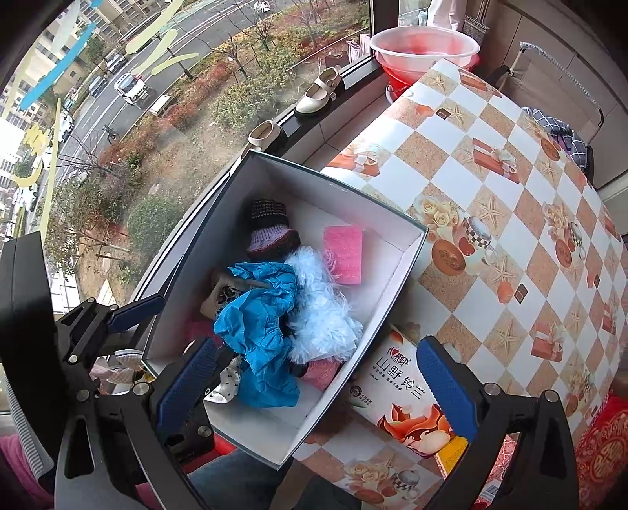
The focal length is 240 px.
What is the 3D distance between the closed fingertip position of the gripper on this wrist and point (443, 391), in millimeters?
72

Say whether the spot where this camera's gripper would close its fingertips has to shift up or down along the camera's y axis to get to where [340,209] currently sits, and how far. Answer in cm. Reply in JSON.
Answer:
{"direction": "up", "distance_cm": 10.5}

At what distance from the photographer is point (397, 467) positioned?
0.25m

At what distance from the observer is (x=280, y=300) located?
0.24 metres

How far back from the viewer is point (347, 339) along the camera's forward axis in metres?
0.22

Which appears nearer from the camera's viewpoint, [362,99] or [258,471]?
[258,471]

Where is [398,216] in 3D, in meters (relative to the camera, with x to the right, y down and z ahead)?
(0.075, -0.047, 0.207)

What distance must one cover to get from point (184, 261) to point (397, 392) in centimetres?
26.0

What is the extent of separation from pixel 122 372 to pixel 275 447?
980 millimetres

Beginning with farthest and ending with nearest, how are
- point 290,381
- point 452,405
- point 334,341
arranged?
point 290,381 > point 334,341 > point 452,405

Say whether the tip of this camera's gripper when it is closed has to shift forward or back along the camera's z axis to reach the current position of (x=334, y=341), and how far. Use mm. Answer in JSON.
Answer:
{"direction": "forward", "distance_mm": 92}

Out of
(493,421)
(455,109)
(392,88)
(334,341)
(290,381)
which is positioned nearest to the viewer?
(493,421)

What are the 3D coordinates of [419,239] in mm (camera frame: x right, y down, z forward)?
(95, -26, 207)

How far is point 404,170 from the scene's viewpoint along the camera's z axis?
30.7 centimetres

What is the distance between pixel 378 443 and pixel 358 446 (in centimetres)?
2.7

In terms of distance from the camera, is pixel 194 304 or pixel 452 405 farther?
pixel 194 304

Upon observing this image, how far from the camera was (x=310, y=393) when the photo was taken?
282 mm

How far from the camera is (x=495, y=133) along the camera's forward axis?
28.4 cm

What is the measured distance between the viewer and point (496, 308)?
0.857 ft

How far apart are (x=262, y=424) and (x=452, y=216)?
369 millimetres

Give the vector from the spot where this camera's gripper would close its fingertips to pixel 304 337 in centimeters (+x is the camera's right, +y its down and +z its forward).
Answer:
(-1.3, 3.2, 10.3)

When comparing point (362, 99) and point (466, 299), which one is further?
point (362, 99)

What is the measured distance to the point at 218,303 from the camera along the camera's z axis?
263 millimetres

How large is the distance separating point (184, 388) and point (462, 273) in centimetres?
31.8

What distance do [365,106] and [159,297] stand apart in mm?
1120

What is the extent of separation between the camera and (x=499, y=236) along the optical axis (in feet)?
0.89

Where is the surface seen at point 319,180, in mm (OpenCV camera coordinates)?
(3, -88, 231)
